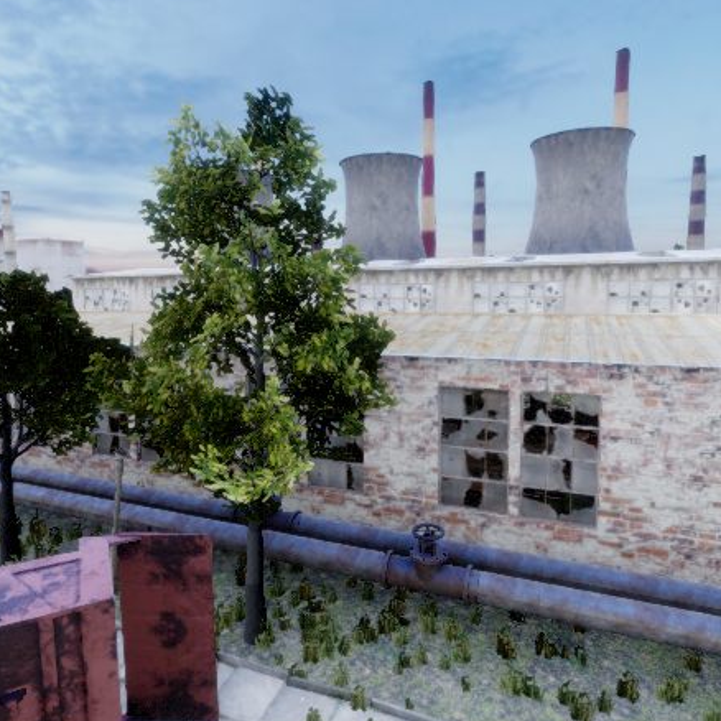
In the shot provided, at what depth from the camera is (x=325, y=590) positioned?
38.6ft

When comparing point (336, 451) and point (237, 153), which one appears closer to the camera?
point (237, 153)

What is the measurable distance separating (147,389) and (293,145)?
4.84 meters

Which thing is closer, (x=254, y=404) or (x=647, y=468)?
(x=254, y=404)

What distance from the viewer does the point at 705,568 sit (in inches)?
456

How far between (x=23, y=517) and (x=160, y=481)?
3.93m

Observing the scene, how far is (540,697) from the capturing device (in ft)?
28.8

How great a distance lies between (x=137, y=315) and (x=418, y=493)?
15528 mm

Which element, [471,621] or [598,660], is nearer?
[598,660]

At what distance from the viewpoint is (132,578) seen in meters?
7.97

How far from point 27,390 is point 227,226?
6.93 meters

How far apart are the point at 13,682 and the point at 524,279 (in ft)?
105

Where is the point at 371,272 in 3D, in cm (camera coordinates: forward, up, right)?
(3694, 626, 73)

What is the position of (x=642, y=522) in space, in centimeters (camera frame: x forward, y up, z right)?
(1190, -357, 624)

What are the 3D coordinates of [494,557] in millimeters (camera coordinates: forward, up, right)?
(10939, -3992, 2727)

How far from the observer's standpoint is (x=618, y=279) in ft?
103

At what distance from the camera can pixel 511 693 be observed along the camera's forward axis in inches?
352

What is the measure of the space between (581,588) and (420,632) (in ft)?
10.5

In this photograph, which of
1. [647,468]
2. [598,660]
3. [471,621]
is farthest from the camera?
[647,468]

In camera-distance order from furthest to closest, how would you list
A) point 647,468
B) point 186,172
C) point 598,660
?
point 647,468
point 598,660
point 186,172

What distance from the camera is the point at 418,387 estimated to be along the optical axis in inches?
527

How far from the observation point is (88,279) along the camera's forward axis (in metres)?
47.0

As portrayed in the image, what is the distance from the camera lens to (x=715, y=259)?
2908cm
